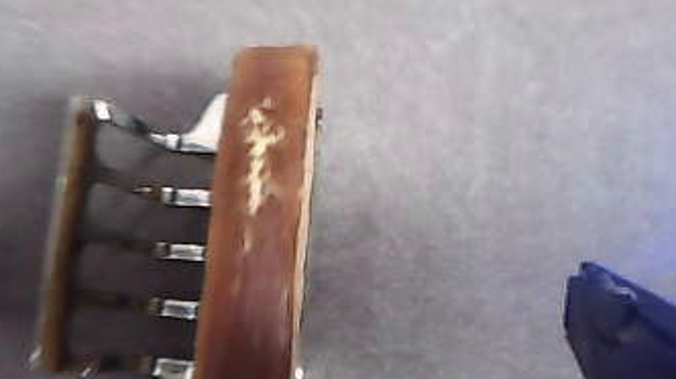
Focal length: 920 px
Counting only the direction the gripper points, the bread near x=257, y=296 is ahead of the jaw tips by 3.3 cm.
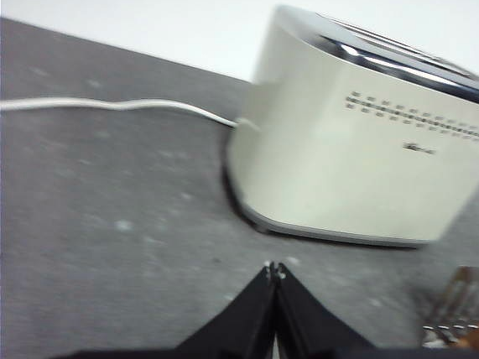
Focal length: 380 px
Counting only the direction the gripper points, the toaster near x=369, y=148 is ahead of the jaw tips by 18.4 cm.
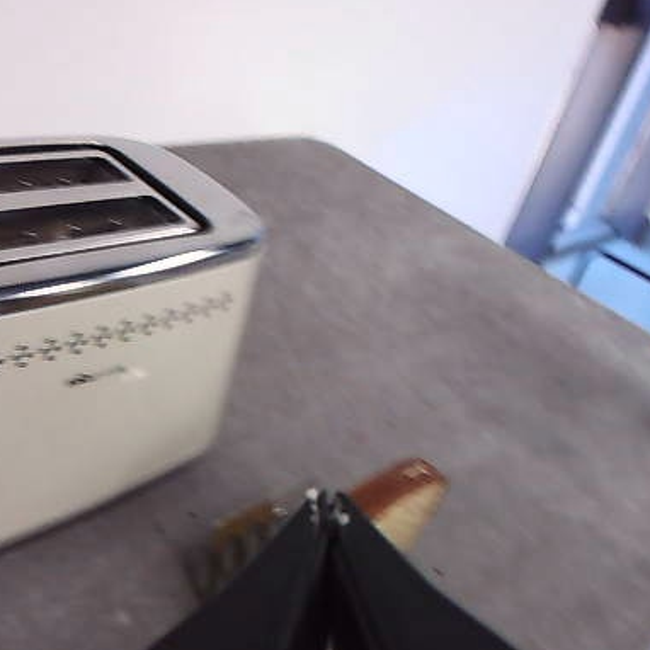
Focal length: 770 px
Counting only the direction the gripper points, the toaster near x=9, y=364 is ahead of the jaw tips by 20.6 cm.
